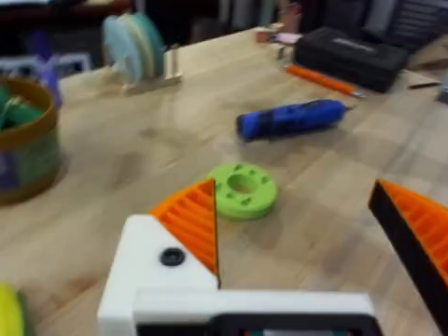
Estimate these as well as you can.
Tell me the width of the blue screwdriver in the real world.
about 4.8 centimeters
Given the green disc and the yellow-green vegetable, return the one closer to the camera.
the yellow-green vegetable
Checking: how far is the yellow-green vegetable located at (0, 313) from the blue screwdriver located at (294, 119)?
about 44.8 centimeters
